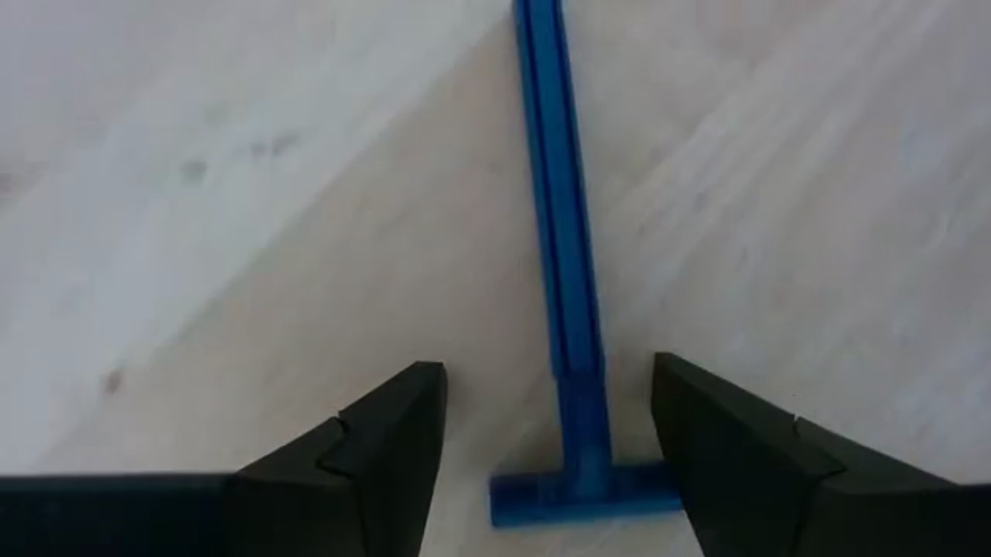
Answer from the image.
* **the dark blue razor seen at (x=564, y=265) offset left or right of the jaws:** Right: 3 mm
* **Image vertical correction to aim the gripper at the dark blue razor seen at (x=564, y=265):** Up
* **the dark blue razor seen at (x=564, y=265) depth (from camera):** 101 mm
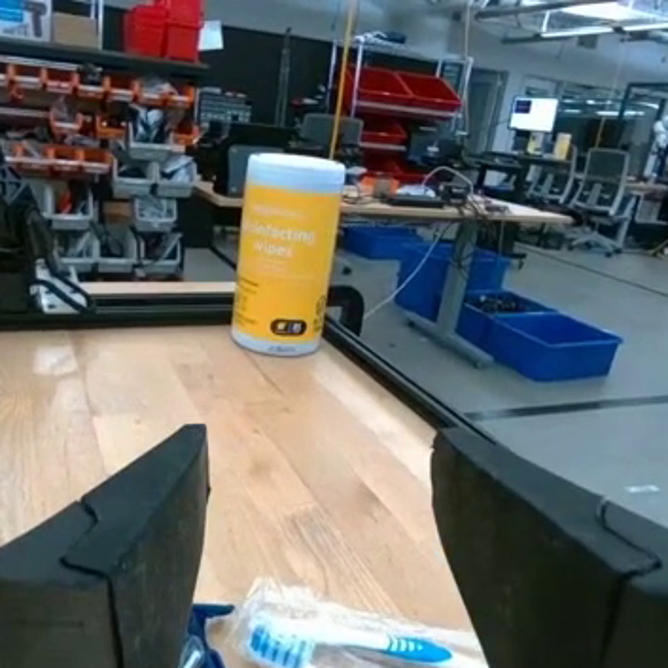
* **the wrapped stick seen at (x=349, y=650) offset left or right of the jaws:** Right: 37 mm
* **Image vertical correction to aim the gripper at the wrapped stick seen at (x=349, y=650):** Down
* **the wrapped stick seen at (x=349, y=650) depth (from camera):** 316 mm
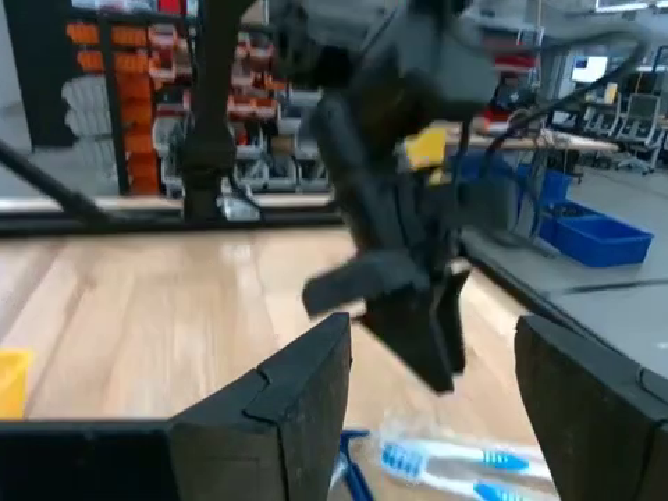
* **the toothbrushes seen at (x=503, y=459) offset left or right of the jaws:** Right: 72 mm
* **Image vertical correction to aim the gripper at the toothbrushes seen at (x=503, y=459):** Down
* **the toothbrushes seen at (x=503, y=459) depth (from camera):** 318 mm
